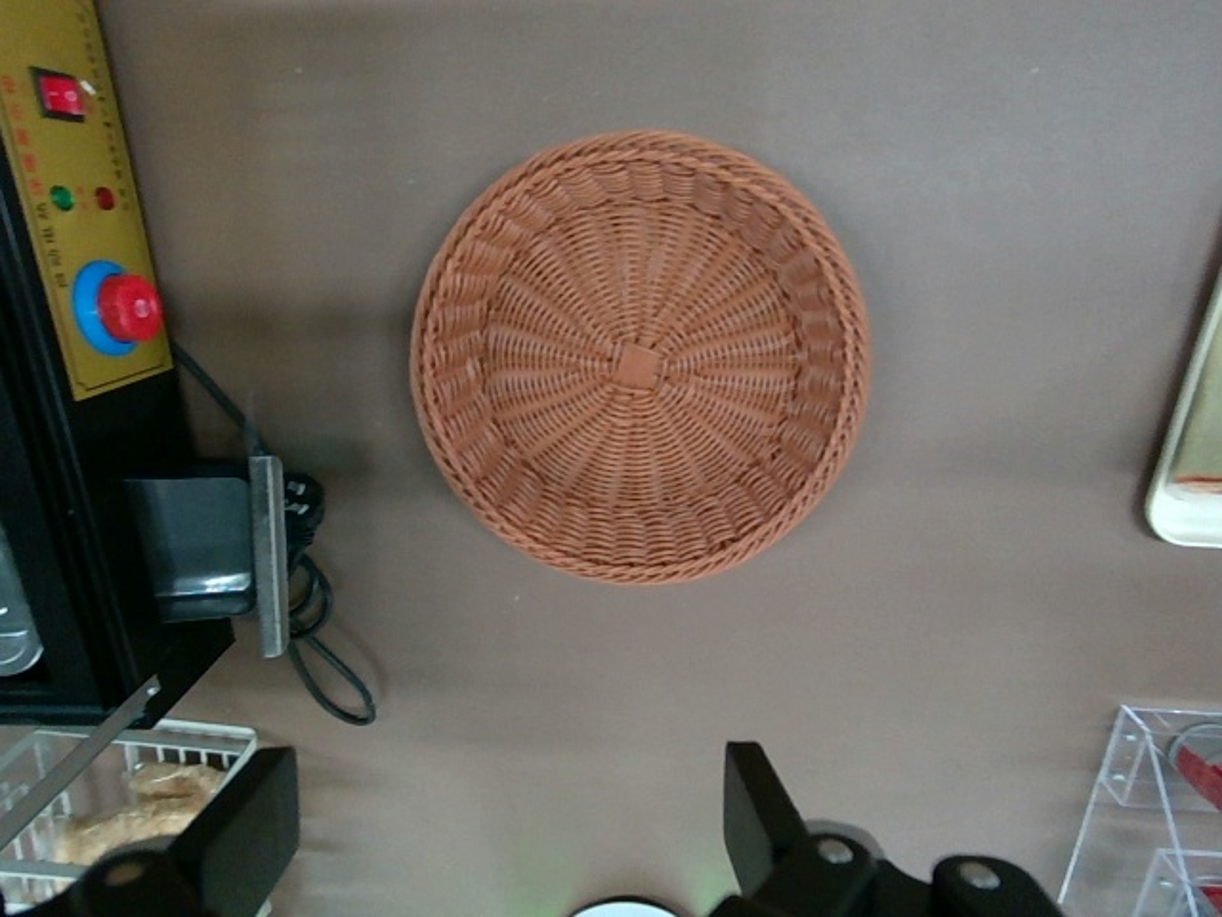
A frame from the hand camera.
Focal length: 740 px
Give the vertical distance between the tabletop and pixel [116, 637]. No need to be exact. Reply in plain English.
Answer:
It's 129 millimetres up.
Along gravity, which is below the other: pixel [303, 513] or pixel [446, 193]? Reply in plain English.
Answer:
Pixel [446, 193] is lower.
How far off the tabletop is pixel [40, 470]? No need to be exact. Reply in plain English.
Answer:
Its height is 142 millimetres.
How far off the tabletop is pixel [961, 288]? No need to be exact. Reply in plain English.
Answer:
Its height is 0 millimetres.
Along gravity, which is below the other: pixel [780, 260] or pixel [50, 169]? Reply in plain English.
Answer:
It's pixel [780, 260].
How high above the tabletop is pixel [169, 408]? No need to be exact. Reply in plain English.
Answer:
Its height is 22 millimetres.
